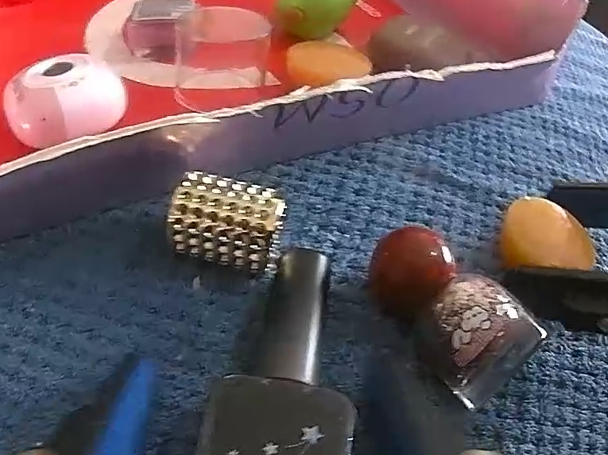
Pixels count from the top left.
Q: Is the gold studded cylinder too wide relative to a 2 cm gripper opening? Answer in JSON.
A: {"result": true}
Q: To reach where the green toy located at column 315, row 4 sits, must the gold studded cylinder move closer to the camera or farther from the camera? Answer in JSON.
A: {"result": "farther"}
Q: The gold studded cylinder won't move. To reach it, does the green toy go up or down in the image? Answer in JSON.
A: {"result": "down"}
